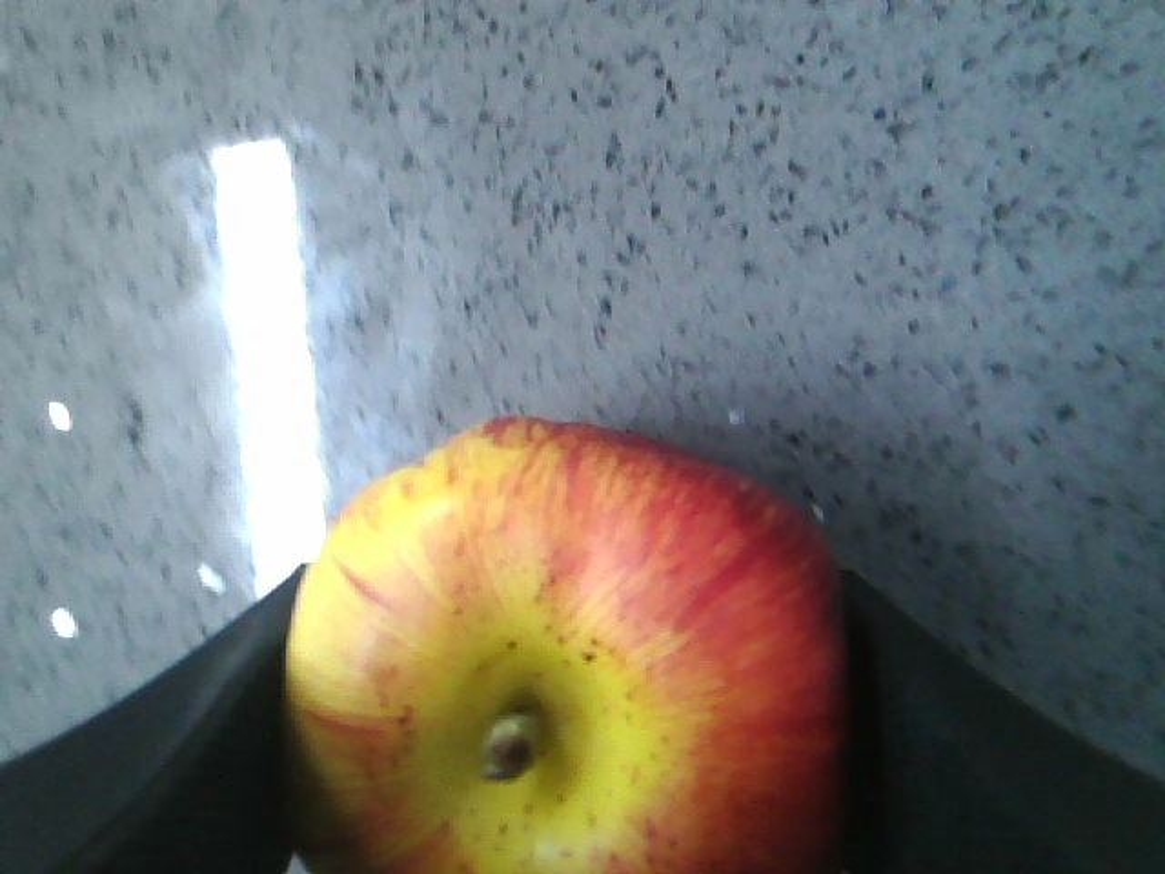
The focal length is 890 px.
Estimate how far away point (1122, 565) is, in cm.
14.1
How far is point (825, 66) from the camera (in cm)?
14.5
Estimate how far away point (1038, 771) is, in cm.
7.6
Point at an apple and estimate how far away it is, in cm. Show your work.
Pixel: (568, 645)
Endpoints: (288, 645), (843, 645)
Size in the image = 843 - 288 = 555 px
Physical size ≈ 6.0 cm
Depth = focal length · physical size / size in the image = 890 · 6.0 / 555 = 9.6 cm
